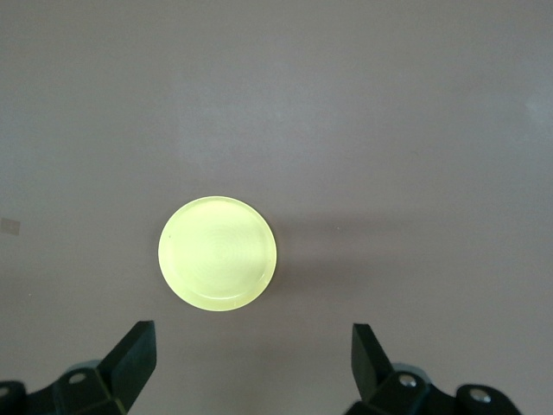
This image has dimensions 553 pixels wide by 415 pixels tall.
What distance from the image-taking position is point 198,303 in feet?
1.765

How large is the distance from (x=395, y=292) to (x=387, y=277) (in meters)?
0.030

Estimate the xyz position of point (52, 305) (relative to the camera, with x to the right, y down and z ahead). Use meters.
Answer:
(-0.376, 0.161, 0.550)

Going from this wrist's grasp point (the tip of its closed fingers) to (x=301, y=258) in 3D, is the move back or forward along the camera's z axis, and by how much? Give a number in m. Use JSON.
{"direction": "forward", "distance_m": 0.379}

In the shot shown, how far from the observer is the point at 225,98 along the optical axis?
20.09 inches

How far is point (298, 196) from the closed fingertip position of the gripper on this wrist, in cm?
37.7

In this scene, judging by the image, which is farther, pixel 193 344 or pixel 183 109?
pixel 193 344

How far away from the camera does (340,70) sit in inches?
19.94

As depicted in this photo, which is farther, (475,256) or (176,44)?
(475,256)

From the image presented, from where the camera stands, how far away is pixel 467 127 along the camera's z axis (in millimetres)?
518

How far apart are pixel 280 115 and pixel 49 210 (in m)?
0.397

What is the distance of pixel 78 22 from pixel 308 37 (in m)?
0.346

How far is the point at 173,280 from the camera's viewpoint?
0.535m

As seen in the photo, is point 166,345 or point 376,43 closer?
point 376,43

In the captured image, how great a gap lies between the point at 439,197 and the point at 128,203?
0.496m

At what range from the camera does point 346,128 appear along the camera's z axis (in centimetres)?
51.7

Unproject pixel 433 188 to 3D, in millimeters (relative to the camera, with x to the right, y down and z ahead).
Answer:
(246, -33, 530)

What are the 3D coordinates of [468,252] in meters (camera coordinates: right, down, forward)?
(0.311, 0.072, 0.544)

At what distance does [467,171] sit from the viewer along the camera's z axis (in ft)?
1.729

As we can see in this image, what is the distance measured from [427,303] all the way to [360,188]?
226 mm

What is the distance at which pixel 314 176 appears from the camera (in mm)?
527

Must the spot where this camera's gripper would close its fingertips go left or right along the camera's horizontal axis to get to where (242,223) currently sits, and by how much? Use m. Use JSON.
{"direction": "left", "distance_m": 0.047}

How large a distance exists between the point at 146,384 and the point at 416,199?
54.9 cm

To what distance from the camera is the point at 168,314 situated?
0.554 metres

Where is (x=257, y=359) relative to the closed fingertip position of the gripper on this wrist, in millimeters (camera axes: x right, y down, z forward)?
(-24, 195, 401)
